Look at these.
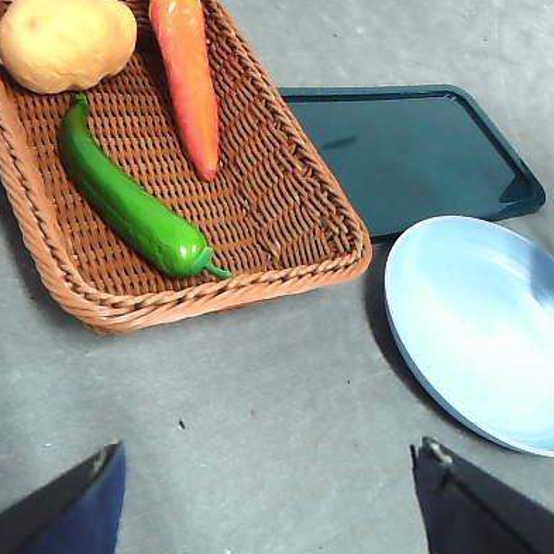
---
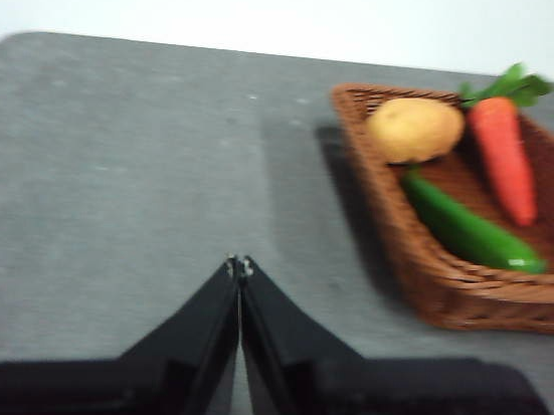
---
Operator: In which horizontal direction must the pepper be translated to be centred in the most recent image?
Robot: left
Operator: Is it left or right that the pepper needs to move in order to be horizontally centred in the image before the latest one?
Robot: right
